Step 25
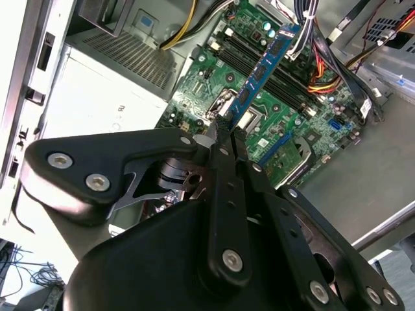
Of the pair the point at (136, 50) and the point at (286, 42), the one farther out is the point at (136, 50).
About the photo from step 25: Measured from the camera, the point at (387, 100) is 34.3 cm away.
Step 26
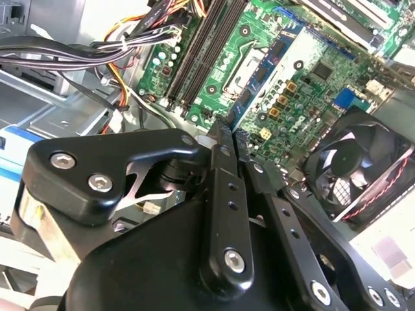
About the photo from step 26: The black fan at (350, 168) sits 24.2 cm from the camera.
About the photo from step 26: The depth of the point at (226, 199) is 8.4 cm.
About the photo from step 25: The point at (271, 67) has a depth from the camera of 15.0 cm.
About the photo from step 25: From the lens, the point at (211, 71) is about 31.8 cm away.
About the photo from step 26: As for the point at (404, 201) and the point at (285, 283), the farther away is the point at (404, 201).
